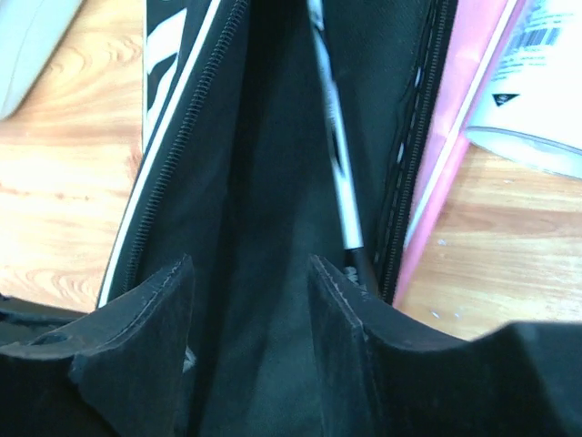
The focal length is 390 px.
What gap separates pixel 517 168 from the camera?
0.211m

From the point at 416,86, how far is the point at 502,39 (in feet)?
0.141

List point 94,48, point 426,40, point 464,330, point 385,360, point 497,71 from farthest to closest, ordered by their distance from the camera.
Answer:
1. point 94,48
2. point 464,330
3. point 426,40
4. point 497,71
5. point 385,360

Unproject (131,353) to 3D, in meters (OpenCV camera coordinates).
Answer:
(-0.030, 0.025, 0.069)

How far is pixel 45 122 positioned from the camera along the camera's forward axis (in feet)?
1.194

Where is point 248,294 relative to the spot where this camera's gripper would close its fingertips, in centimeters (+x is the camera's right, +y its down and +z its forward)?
(-0.4, 2.8, 8.5)

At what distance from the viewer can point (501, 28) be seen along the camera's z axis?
7.59 inches

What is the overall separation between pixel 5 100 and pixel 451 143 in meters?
0.396

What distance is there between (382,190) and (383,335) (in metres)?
0.138

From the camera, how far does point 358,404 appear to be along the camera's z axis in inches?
2.88

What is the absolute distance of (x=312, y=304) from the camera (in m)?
0.126

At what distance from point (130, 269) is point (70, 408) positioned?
0.090 meters

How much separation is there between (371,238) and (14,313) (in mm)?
162

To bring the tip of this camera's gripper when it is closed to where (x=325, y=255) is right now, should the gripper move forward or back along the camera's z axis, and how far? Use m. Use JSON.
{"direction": "forward", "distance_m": 0.072}

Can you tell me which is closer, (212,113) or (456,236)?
(212,113)

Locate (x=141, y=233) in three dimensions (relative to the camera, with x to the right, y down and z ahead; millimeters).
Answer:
(-54, 5, 137)

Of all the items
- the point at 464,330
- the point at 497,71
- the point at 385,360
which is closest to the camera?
the point at 385,360

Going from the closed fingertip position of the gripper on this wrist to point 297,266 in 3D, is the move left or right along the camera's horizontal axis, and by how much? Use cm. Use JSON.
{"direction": "right", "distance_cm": 2.5}

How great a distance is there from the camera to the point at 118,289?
138mm

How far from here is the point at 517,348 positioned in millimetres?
36

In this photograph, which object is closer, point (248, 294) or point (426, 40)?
point (426, 40)

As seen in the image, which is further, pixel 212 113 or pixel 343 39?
pixel 343 39

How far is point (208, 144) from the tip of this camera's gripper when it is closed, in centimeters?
4.8

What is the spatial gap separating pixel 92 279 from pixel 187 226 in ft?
0.756

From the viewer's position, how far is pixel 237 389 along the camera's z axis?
234 mm

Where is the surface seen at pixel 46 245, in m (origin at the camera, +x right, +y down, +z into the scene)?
(-0.241, 0.027, 0.361)

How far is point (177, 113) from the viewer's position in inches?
5.19
